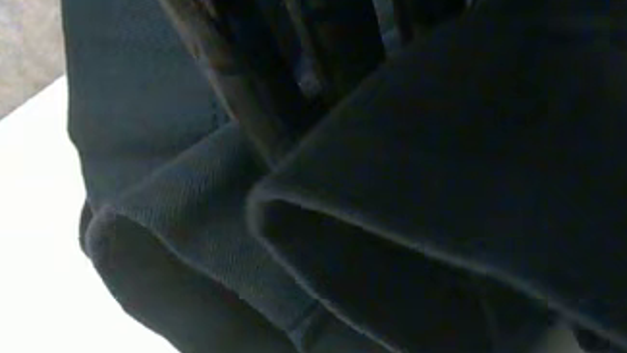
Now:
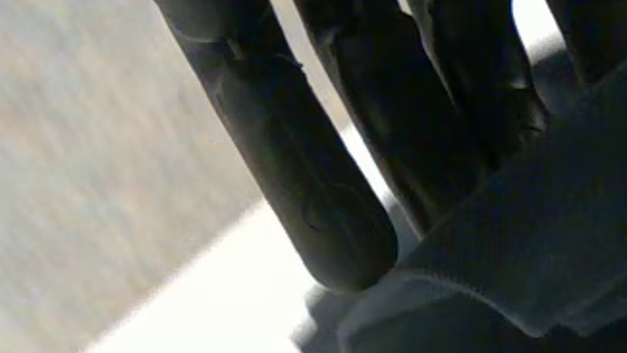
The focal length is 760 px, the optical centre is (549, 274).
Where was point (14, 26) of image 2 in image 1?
out of view
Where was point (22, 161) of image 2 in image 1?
out of view
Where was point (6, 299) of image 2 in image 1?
out of view
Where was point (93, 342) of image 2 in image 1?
out of view
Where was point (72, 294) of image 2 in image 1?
out of view
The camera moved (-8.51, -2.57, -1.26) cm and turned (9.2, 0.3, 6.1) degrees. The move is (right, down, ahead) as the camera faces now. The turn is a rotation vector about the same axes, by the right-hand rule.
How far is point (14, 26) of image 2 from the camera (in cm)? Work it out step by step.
Match in image 1: out of view, so can't triangulate
Depth by eye: about 52.9 cm
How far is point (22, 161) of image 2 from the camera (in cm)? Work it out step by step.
Match in image 1: out of view, so can't triangulate
Depth by eye: about 55.2 cm
